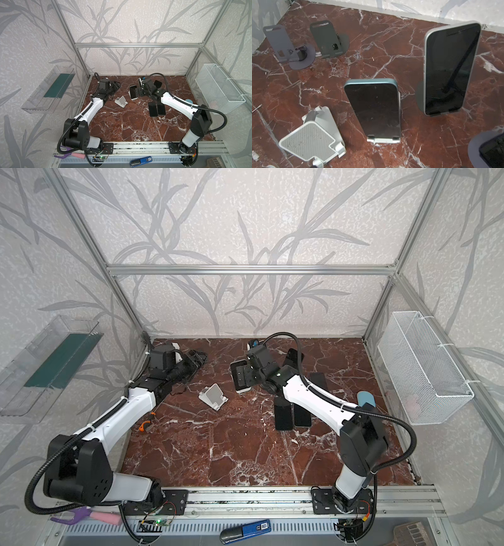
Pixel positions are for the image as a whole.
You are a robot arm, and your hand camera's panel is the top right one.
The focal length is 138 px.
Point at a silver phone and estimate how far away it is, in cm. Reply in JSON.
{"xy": [450, 67], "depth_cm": 20.1}
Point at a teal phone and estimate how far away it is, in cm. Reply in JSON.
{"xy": [375, 110], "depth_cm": 20.6}
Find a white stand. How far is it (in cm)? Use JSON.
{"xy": [383, 140], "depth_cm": 28.2}
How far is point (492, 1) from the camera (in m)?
0.337
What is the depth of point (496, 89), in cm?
29.7
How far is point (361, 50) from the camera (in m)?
0.389
